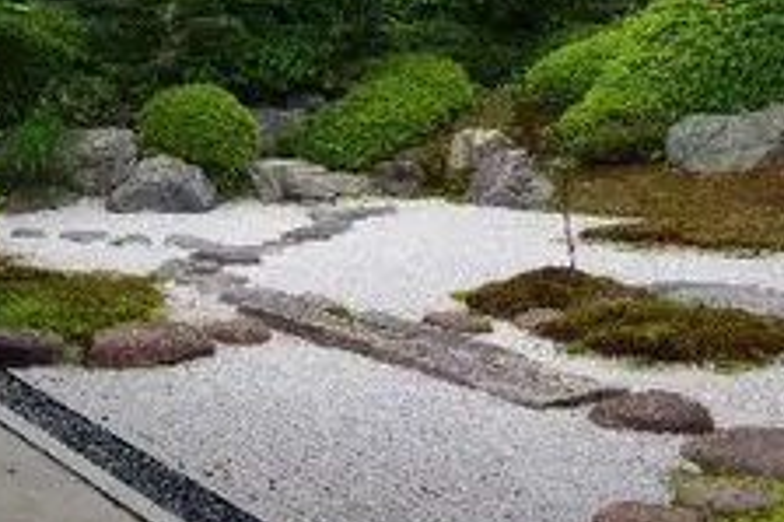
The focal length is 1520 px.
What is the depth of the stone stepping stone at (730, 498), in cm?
573.8
